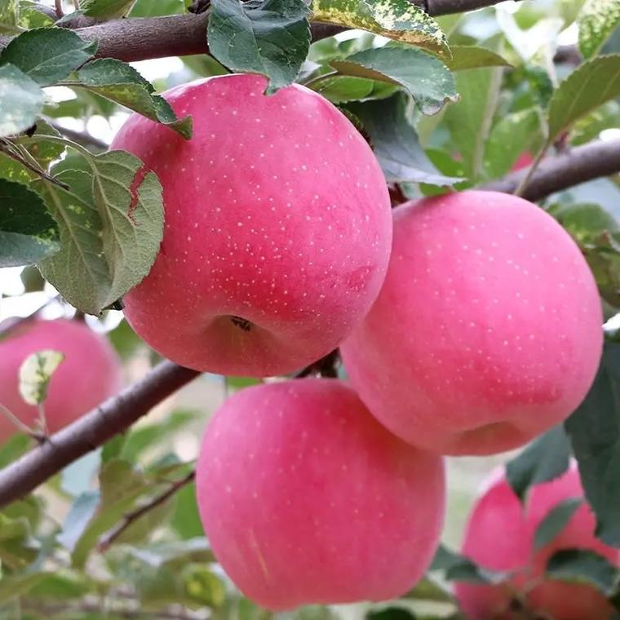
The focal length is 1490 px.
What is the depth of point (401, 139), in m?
0.53
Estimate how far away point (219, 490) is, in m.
0.56
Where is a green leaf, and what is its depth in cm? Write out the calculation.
Pixel: (104, 231)
Edges: (83, 311), (126, 152)
Size in the image = sqrt((126 - 83)^2 + (311 - 152)^2) = 165 px
Actual size: about 4.6 cm
Distance from the camera = focal length * actual size / size in the image = 1490 * 4.6 / 165 = 41.5 cm
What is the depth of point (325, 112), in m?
0.43
